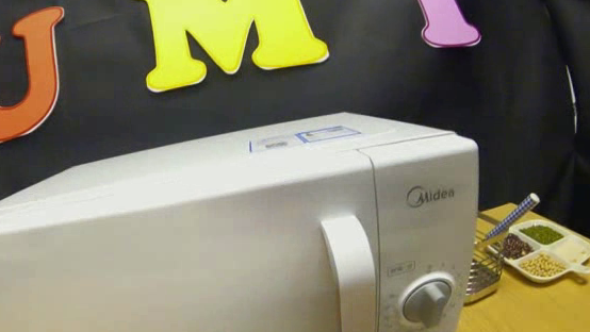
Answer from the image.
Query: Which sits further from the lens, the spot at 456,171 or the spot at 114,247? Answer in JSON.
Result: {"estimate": "spot at 456,171"}
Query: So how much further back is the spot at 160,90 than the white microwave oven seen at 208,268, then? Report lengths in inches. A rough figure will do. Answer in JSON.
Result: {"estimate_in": 16}
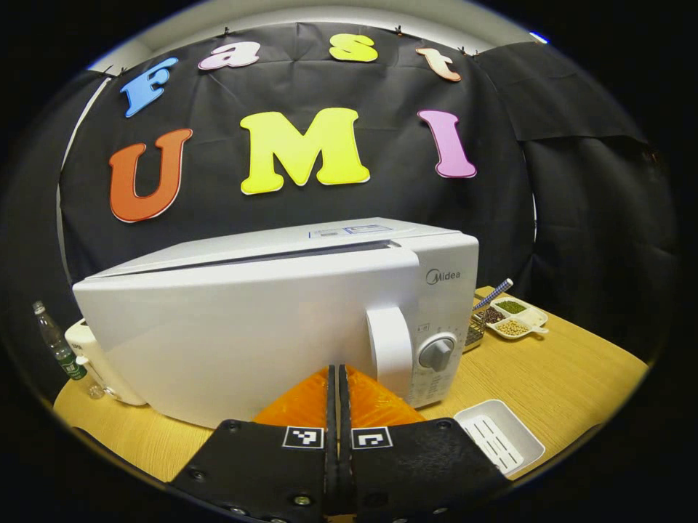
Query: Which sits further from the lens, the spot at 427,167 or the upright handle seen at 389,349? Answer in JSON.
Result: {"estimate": "spot at 427,167"}
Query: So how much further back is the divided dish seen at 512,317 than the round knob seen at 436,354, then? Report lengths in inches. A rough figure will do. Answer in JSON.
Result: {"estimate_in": 8}
